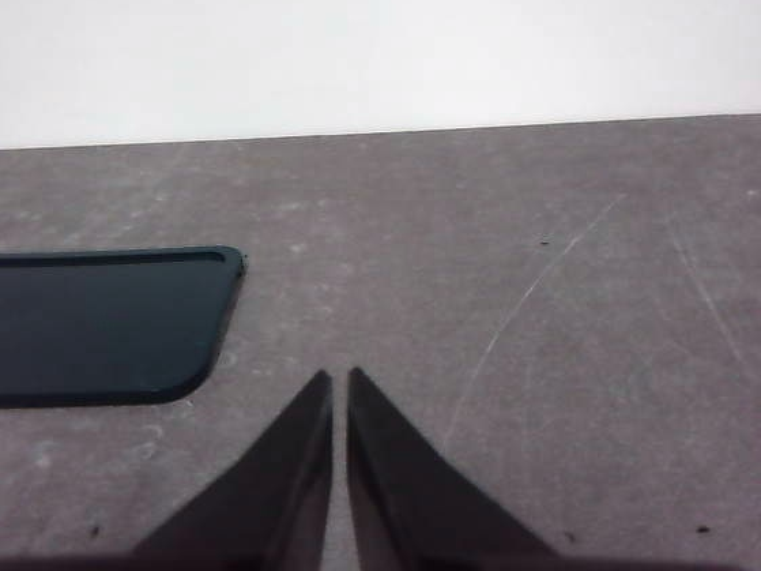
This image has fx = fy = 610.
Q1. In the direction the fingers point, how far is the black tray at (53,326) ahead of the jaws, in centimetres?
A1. 24.4

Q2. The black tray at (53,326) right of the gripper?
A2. No

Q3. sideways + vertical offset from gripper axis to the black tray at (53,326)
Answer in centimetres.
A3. left 18.1, down 12.0

